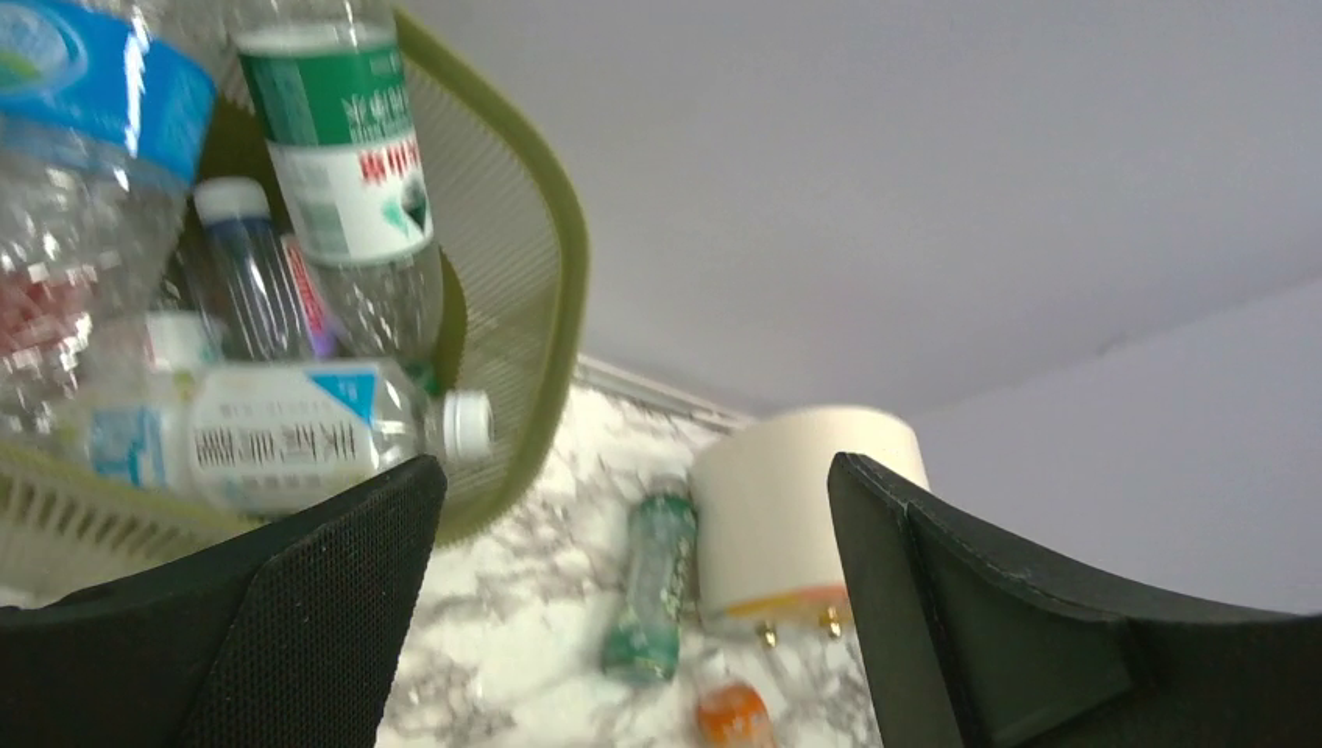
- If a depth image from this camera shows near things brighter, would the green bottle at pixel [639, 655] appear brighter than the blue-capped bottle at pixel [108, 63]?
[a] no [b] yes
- a
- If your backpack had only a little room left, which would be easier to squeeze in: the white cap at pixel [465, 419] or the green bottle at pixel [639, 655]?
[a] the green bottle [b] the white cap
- b
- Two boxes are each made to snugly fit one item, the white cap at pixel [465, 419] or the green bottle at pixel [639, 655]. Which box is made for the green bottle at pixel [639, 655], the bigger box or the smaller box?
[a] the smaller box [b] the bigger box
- b
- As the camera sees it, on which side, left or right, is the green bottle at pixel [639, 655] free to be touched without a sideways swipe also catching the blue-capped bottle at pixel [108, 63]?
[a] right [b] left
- a
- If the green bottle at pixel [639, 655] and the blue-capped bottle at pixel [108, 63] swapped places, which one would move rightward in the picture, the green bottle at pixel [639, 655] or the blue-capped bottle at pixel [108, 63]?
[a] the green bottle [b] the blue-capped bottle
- b
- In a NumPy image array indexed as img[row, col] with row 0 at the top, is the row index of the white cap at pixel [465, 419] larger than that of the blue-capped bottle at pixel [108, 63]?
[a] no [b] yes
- b
